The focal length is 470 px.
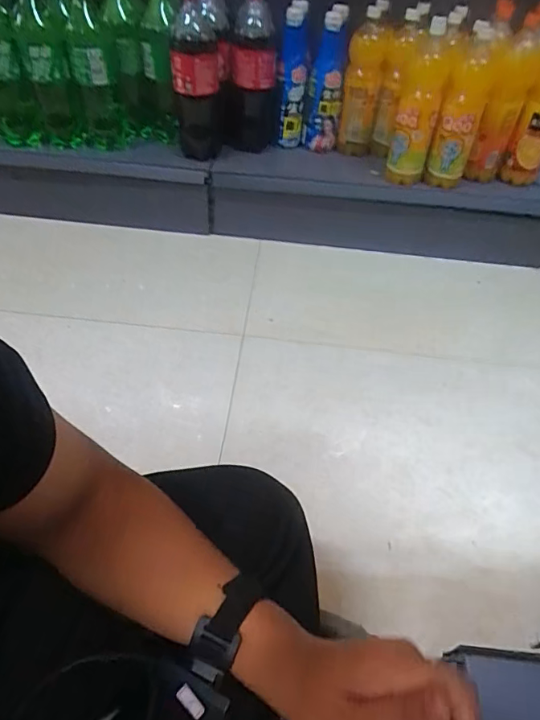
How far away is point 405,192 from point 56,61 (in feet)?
2.606

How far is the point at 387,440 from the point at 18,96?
1060 mm

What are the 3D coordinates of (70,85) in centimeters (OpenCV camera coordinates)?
(-42.8, -58.6, 102.8)

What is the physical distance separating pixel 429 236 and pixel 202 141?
57.3 cm

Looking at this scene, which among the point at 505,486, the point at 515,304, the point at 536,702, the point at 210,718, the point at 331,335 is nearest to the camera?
the point at 210,718

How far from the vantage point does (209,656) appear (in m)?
0.356

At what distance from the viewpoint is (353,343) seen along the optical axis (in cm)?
96.9

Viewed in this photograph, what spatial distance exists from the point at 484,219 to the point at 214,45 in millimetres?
696

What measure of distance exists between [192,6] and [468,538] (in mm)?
1061

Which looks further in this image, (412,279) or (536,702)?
(412,279)

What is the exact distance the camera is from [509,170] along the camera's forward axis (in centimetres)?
112.7

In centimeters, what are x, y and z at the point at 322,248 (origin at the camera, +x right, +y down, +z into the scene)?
(13.2, -27.8, 117.9)

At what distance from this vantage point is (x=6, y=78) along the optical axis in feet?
3.302

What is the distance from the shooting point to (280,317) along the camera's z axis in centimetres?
103.8

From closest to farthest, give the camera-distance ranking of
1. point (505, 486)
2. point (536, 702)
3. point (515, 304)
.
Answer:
point (536, 702) → point (505, 486) → point (515, 304)

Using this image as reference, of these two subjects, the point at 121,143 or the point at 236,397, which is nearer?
the point at 236,397

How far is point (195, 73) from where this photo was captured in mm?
922

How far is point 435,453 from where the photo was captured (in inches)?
31.46

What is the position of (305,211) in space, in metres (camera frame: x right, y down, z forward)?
(0.086, -0.354, 1.136)

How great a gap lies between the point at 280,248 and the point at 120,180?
419mm

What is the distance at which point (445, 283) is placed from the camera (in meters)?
1.127

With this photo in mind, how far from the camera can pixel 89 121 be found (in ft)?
3.565

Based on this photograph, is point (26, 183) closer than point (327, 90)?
No
